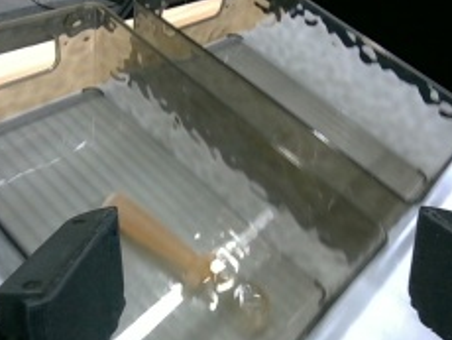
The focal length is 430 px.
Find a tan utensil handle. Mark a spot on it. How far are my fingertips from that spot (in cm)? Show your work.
Where the fingertips would meet: pixel (268, 231), depth ≈ 11.4 cm
Tan utensil handle: pixel (140, 226), depth ≈ 27.0 cm
Forward = object depth − fingertip depth = 27.0 − 11.4 = 15.6 cm
Right of the fingertips ≈ -6.7 cm
Down from the fingertips ≈ 0.8 cm
Total distance = √(forward² + right² + down²) = √(15.6² + (-6.7)² + 0.8²) = 17.0 cm
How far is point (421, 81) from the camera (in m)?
0.364
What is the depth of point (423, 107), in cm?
37.3
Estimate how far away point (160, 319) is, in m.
0.254
